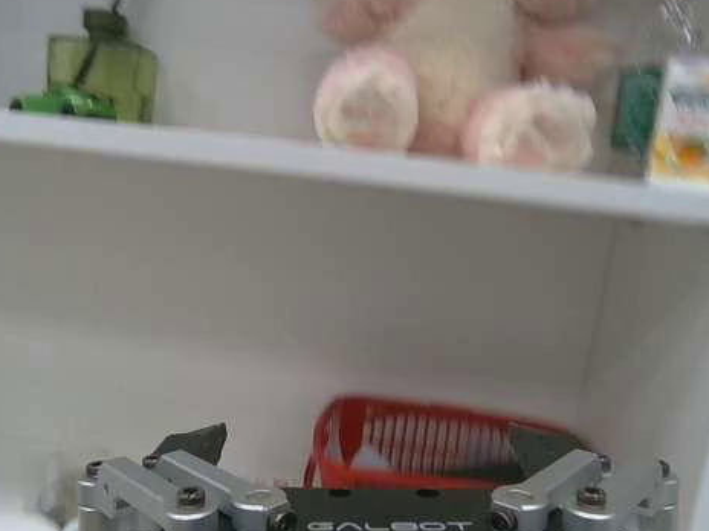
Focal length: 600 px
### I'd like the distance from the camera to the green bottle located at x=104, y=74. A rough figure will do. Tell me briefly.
Estimated at 567mm.

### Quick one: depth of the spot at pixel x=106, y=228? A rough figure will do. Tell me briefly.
Looks like 626mm.

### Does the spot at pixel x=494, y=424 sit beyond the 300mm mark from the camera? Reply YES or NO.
YES

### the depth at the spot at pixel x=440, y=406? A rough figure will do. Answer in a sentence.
That's 609mm.

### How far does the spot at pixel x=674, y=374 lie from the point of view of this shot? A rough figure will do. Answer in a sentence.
That's 428mm.

